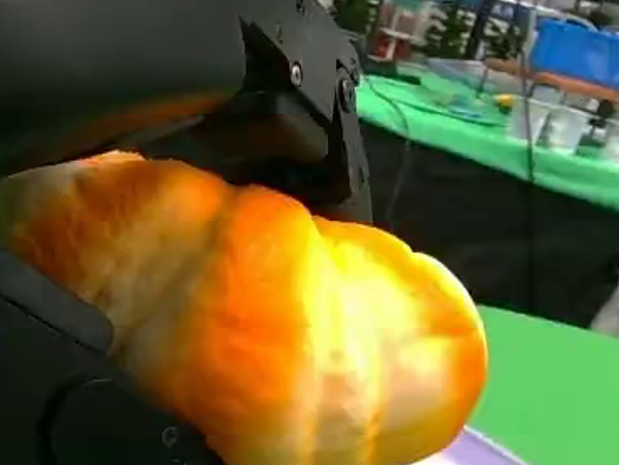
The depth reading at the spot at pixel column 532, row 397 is 43.0 centimetres.
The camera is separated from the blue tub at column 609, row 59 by 103.3 centimetres.
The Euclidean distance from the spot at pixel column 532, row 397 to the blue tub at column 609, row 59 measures 76.6 centimetres.
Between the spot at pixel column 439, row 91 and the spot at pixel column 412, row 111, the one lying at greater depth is the spot at pixel column 439, row 91.
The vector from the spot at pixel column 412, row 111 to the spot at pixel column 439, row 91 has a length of 29.7 centimetres.
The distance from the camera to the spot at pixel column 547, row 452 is 37.0 centimetres.
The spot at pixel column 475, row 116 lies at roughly 108.7 centimetres from the camera.
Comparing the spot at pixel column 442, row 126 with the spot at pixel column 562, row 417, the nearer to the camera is the spot at pixel column 562, row 417.
